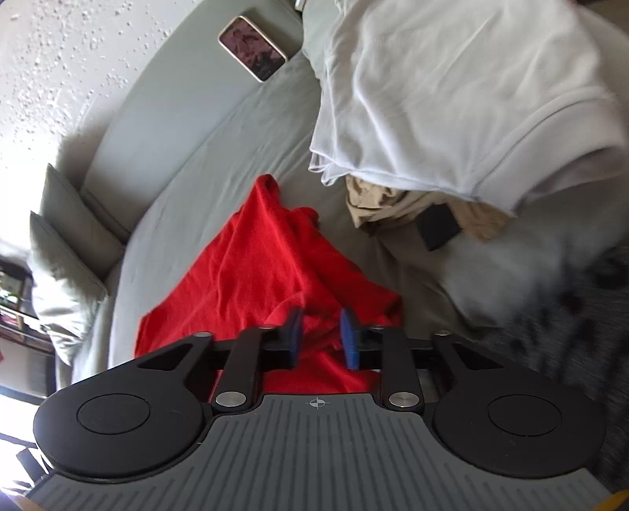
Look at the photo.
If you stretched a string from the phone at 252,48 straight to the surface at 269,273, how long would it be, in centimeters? About 50.4 cm.
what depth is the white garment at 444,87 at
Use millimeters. Roughly 129 mm.
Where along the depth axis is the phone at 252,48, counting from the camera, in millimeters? I'd say 490 mm.
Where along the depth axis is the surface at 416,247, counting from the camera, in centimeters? It's roughly 20.3 cm from the lens.
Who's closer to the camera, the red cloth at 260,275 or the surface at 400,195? The surface at 400,195 is nearer the lens.
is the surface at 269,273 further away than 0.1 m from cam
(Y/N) Y
